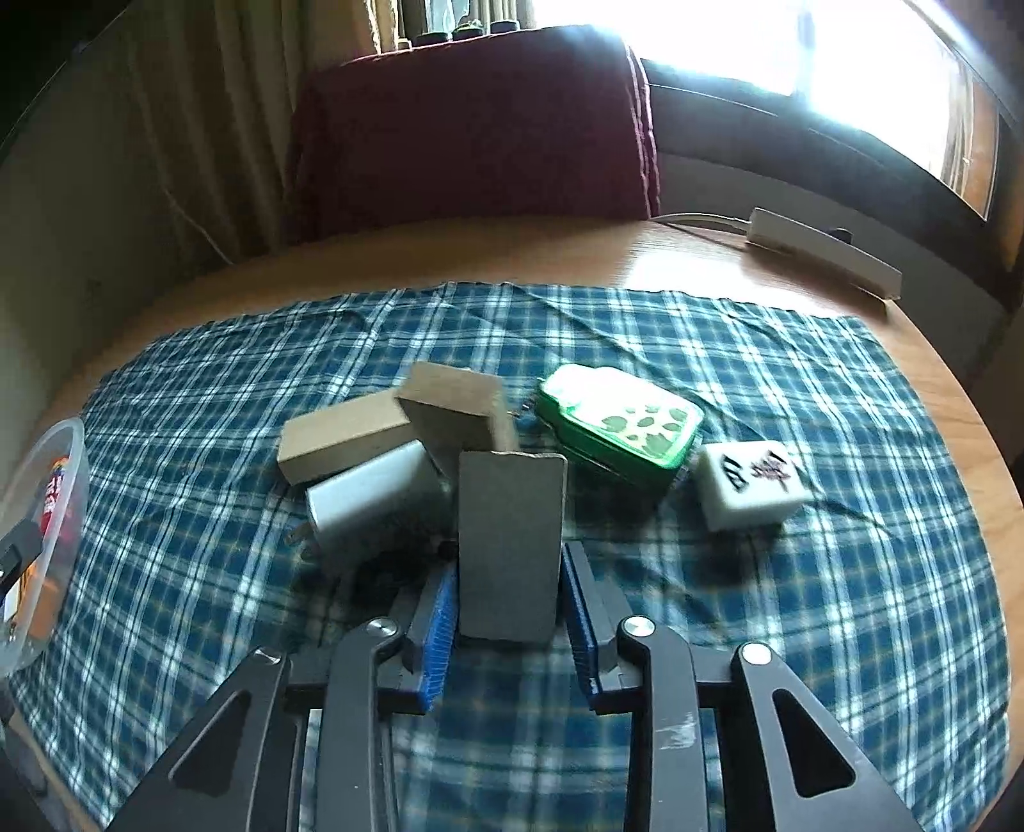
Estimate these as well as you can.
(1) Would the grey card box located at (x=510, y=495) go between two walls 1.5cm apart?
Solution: No.
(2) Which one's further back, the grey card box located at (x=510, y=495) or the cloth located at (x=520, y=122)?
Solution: The cloth.
